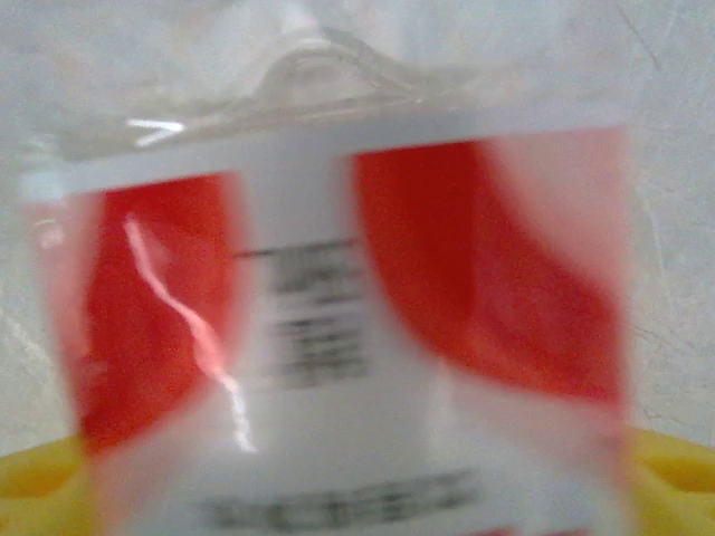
Depth to the spot at pixel column 154, row 105, please. Measure in millimeters. No need to be exact.
Answer: ~87 millimeters
what's the real distance the spot at pixel column 167, row 442 to the spot at pixel column 292, row 321
Measure in millimeters. No need to be exact.
Answer: ~28 millimeters
In three-dimensional space, how far apart are the spot at pixel column 591, row 233 and the spot at pixel column 172, row 273? Measure in millimeters. No need to be exact.
Answer: ~85 millimeters
i need the depth for the spot at pixel column 167, row 442
Measure in millimeters. No need to be exact.
Answer: ~71 millimeters
Tell me how far into the scene the spot at pixel column 591, row 233 sits, measured from the camera. Measure in millimeters. No need to be exact.
Answer: ~92 millimeters
